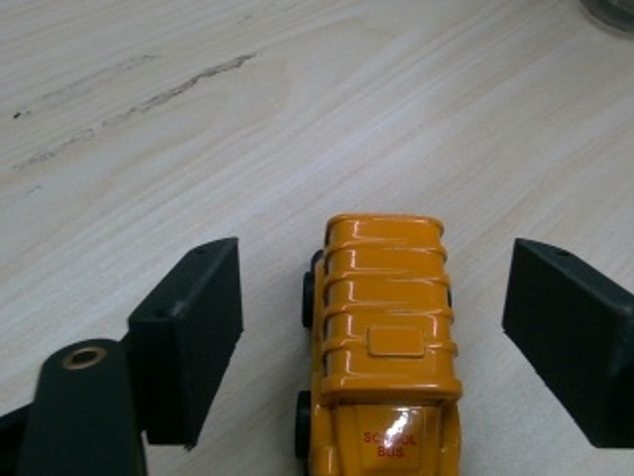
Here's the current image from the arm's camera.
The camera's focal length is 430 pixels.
distance from camera to the toy school bus @ (x=383, y=338) (centimetres):
9
straight-line distance the surface at (x=64, y=114) to the toy school bus @ (x=383, y=338) (centimetres):
15
depth of the surface at (x=167, y=286) (centimetres):
7
farthest of the surface at (x=72, y=248) and the surface at (x=591, y=48):
surface at (x=591, y=48)
depth reading for the surface at (x=64, y=114) (centimetres):
17
sensor-to-surface at (x=514, y=205) distance (centimetres):
15
camera-to-surface at (x=175, y=60) distance (centimetres):
18
the surface at (x=36, y=155) to the surface at (x=167, y=286) dist (centimetres):
12
